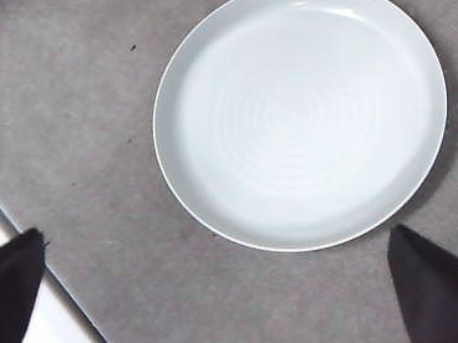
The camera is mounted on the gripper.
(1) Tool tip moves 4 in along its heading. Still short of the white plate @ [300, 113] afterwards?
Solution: yes
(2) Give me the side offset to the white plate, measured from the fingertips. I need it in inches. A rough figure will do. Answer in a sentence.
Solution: It comes to 2 in to the right.
